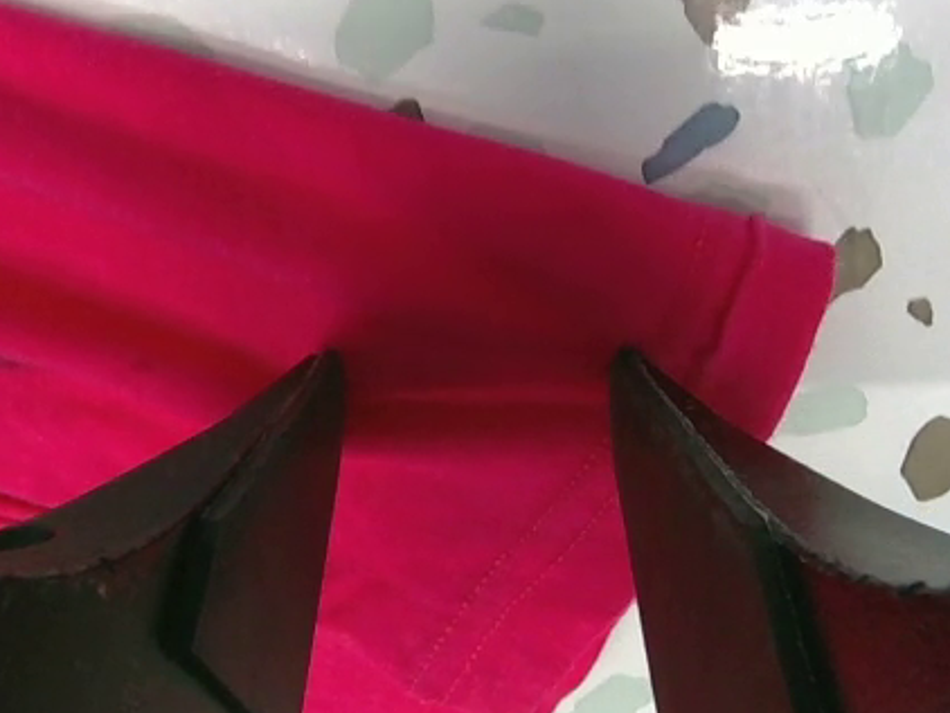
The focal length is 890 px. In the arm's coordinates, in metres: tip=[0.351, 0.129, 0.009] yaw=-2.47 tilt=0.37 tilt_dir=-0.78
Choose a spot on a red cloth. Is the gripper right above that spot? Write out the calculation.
Red cloth: at (43, 239)
Where the gripper would land: (476, 368)
Offset right in the image: about -0.070 m
Offset up in the image: about 0.023 m
Image right, in the arm's axes = (cos(yaw), sin(yaw)) = (cos(-2.47), sin(-2.47)) = (-0.783, -0.622)
Image up, in the arm's axes = (-sin(yaw), cos(yaw)) = (0.622, -0.783)
Move = offset right * image right + offset up * image up = -0.070 * (-0.783, -0.622) + 0.023 * (0.622, -0.783) = (0.069, 0.026) m
New position = tip + move = (0.351, 0.129) + (0.069, 0.026) = (0.420, 0.155) m
Distance to move = sqrt(0.069^2 + 0.026^2) = 0.074 m
Lined up (within 0.02 m)? 0.074 >= 0.02, so no
